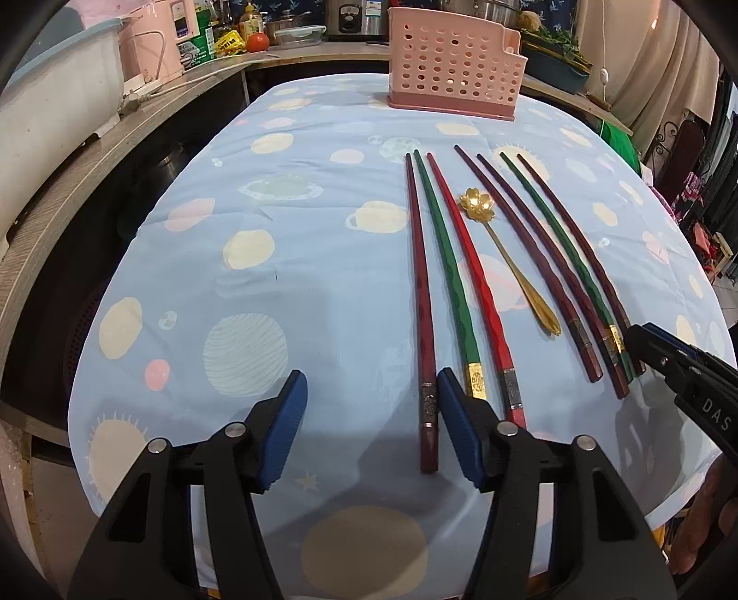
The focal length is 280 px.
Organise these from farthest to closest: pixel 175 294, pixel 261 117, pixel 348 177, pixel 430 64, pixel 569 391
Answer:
pixel 261 117, pixel 430 64, pixel 348 177, pixel 175 294, pixel 569 391

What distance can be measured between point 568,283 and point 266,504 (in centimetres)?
21.3

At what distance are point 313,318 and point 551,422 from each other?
133mm

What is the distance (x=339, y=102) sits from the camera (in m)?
0.323

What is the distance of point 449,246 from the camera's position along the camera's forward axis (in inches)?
6.59

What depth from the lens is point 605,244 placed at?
180 millimetres

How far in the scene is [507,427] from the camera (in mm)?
74

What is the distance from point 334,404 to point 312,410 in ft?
0.033

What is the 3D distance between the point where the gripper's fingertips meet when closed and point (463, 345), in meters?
0.048

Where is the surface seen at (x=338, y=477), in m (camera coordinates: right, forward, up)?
(-0.013, 0.102, -0.074)

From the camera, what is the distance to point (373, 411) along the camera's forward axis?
118 millimetres

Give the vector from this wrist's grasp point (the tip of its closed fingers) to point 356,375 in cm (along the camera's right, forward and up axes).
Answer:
(-0.6, -0.4, 0.0)

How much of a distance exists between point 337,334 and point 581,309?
15.2 centimetres

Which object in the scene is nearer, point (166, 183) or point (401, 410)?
point (401, 410)

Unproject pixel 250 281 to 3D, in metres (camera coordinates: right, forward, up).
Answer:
(-0.069, 0.154, 0.010)

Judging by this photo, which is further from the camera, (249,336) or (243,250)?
(243,250)

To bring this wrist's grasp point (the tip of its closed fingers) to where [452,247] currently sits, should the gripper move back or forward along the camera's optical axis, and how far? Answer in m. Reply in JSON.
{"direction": "forward", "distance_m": 0.040}

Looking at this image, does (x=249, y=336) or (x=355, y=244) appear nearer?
(x=249, y=336)

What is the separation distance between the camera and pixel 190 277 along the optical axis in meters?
0.156

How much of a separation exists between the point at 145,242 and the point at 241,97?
0.554 m

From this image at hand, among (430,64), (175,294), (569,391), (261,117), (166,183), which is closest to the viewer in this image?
(569,391)

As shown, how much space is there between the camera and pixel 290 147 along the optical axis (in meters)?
0.243

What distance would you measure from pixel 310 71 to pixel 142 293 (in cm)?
63.5

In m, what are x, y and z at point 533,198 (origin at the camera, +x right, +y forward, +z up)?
(0.142, 0.204, 0.087)

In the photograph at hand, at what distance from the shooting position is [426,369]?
0.128 metres

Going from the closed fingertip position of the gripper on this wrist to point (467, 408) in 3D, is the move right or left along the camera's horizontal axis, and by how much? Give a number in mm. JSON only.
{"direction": "right", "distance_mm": 33}

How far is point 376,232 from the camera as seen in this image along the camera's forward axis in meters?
0.176
